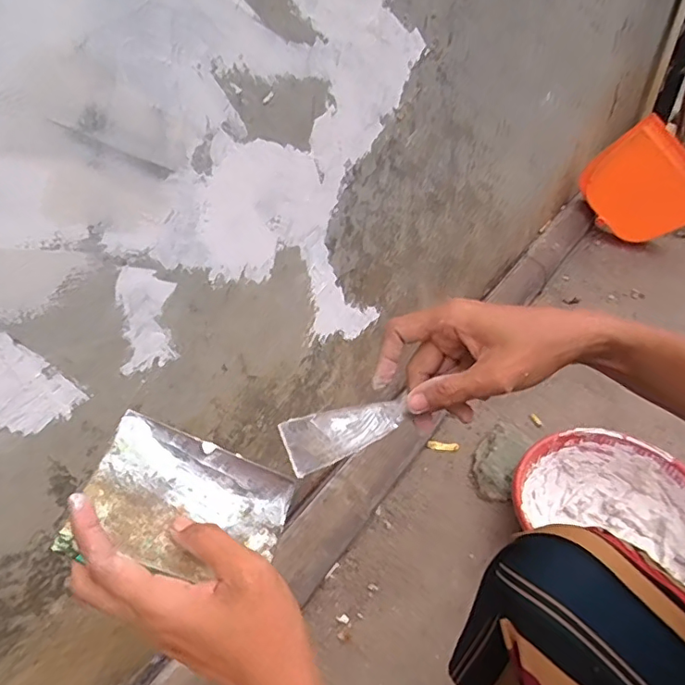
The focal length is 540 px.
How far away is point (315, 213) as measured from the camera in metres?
0.559

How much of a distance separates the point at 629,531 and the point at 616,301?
0.641m

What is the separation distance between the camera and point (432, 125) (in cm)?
69.7

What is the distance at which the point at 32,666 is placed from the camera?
1.529ft

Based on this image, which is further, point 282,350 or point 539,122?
point 539,122

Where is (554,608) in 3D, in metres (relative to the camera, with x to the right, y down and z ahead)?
(0.154, 0.194, 0.394)

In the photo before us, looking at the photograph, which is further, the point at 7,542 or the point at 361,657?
the point at 361,657

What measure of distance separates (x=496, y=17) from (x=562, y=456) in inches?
25.36

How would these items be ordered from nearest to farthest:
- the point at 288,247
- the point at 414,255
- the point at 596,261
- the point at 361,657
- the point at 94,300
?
the point at 94,300
the point at 288,247
the point at 361,657
the point at 414,255
the point at 596,261

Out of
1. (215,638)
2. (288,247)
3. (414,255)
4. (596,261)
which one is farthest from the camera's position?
(596,261)

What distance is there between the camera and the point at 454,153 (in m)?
0.786

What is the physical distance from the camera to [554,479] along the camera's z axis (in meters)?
0.864

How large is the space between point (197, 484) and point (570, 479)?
0.708 metres

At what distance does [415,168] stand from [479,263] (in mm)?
422

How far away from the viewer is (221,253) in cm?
47.1

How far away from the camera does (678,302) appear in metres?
1.273

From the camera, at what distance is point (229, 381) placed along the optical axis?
1.808 feet

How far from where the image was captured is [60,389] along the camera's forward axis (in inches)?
15.42

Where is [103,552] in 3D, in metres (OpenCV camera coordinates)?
(-0.123, 0.108, 0.278)

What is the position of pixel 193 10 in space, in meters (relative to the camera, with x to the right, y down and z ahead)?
(-0.100, -0.222, 0.363)

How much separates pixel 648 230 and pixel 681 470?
85.8cm

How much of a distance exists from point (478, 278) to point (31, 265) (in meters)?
0.913

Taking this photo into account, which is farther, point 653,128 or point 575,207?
point 575,207
